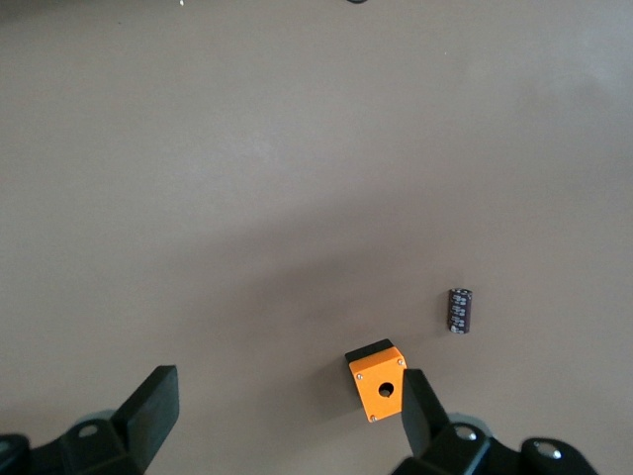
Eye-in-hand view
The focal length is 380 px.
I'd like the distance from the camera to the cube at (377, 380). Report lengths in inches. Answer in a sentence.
The camera sees the cube at (377, 380) at a depth of 20.3 inches.

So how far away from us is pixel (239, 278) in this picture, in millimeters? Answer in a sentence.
From the lens, pixel (239, 278) is about 534 millimeters away.

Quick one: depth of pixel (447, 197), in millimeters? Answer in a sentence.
Pixel (447, 197) has a depth from the camera of 558 millimeters.

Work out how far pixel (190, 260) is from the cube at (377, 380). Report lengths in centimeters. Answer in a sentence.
In the real scene, pixel (190, 260) and the cube at (377, 380) are separated by 30.1 centimeters, point to point.

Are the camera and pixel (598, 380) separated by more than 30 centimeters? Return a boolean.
True

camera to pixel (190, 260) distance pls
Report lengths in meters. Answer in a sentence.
Seen from the camera, pixel (190, 260) lies at a depth of 0.522 meters.

